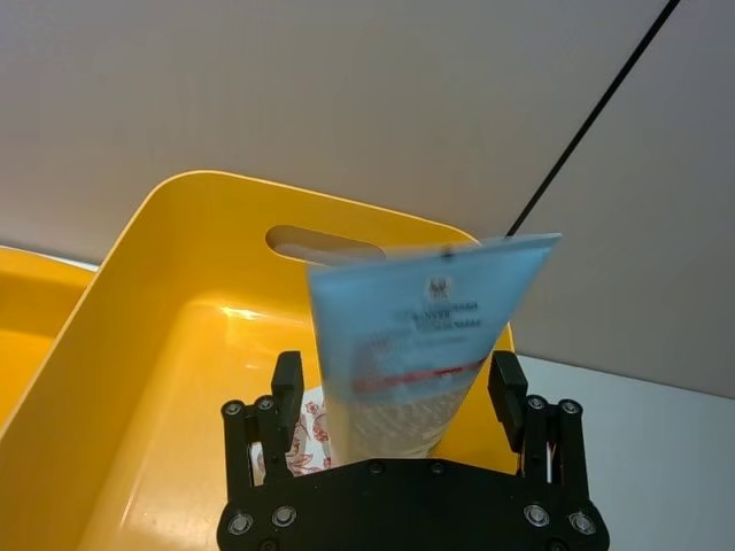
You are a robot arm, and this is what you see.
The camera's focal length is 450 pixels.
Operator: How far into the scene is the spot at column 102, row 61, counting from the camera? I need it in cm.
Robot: 21.8 centimeters
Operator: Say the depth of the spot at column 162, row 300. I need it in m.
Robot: 0.285 meters
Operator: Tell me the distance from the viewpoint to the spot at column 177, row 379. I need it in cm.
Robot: 30.1 centimeters
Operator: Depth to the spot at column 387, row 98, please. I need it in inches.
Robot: 8.7 inches
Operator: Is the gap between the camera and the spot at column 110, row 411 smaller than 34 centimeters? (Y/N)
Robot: Y
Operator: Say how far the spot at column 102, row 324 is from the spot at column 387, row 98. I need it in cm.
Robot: 17.5 centimeters
